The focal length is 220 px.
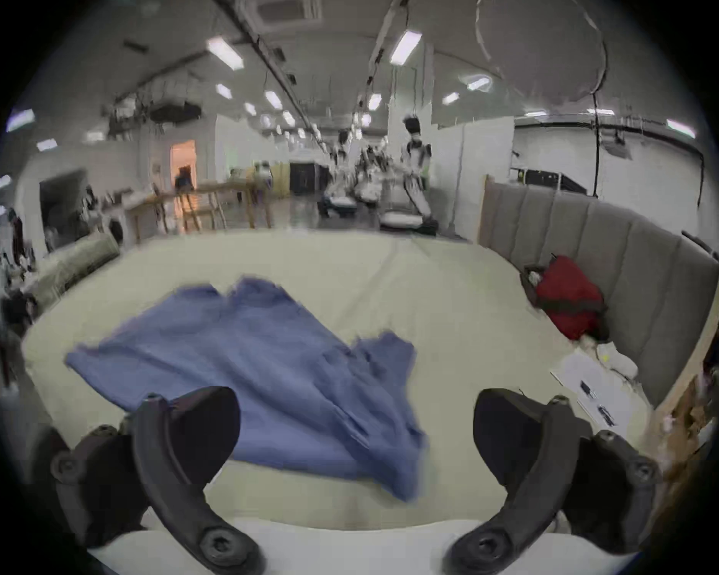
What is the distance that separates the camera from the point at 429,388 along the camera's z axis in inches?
12.06

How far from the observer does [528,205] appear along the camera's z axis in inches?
25.68

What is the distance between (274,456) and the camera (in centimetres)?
19.5

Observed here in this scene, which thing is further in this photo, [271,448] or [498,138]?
[498,138]

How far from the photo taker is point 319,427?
234mm

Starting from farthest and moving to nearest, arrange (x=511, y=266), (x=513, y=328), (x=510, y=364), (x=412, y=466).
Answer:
(x=511, y=266) > (x=513, y=328) > (x=510, y=364) > (x=412, y=466)

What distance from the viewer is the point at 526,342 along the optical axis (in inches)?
14.81

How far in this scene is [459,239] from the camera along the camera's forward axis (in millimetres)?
3053

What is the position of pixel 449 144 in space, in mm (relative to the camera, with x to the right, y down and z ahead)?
(1464, -2307, 2843)

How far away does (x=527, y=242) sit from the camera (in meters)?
0.675

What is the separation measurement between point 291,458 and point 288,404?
2.97 inches

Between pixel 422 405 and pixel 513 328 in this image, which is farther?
pixel 513 328

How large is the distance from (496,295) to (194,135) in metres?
8.539

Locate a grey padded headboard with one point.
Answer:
[605, 272]

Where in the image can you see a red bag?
(565,300)

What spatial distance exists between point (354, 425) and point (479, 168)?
3.193 metres

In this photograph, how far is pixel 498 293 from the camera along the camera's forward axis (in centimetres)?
60.0

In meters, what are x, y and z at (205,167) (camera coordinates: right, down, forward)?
(-4.840, -3.783, 5.040)

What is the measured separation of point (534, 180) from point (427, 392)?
14.808ft

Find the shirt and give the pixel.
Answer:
[259,367]
